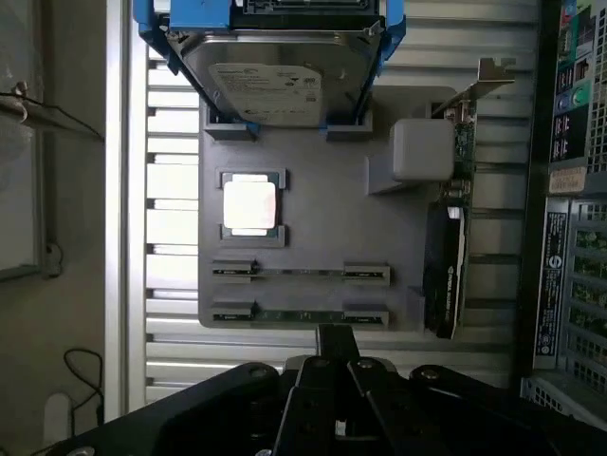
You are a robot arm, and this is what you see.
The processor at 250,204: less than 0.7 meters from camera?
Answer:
yes
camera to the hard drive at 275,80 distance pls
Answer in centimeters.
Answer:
21.1 centimeters
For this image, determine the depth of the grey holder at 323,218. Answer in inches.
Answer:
12.4 inches
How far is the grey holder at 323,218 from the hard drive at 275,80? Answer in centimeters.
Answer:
13.3 centimeters
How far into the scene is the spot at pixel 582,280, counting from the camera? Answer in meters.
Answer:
0.280 meters
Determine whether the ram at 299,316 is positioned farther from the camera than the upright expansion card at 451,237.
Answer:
yes
